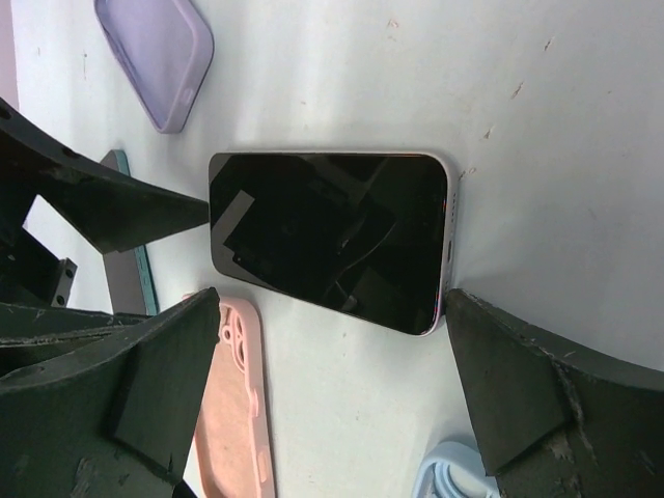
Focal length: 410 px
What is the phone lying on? A white surface
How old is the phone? I can't tell the phone's age from a photo.
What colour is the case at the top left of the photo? Light purple
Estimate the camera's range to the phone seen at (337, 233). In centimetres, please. Depth: 17.6 centimetres.
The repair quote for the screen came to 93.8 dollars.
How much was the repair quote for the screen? 93.8 dollars
